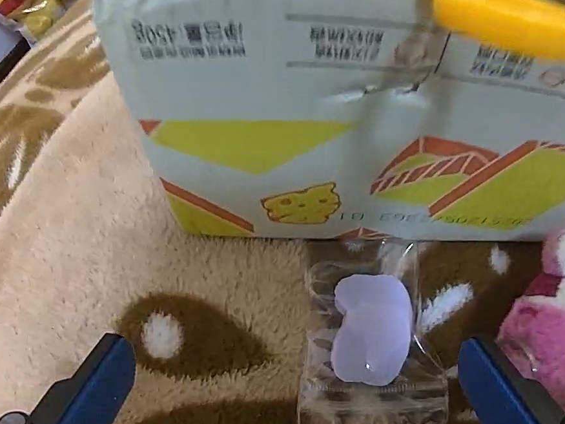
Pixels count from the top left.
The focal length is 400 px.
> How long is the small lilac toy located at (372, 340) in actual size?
The object referred to as the small lilac toy located at (372, 340) is roughly 4.2 centimeters long.
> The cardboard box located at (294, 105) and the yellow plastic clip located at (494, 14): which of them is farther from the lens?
Comparing how far the cardboard box located at (294, 105) and the yellow plastic clip located at (494, 14) are from the camera, the farther is the cardboard box.
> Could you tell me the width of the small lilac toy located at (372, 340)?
The real width of the small lilac toy located at (372, 340) is roughly 2.7 centimeters.
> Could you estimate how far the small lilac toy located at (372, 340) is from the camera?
The camera is separated from the small lilac toy located at (372, 340) by 14.0 centimeters.
